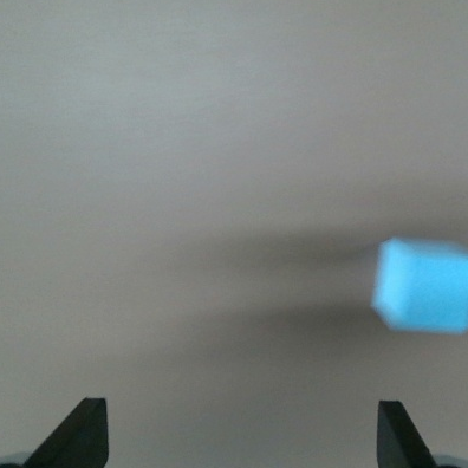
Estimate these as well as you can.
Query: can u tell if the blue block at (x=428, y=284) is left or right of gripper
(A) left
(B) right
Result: (B)
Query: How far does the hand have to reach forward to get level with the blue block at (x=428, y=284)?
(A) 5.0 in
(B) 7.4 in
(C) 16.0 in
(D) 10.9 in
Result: (B)
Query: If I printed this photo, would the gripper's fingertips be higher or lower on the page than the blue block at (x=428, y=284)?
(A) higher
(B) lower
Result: (B)
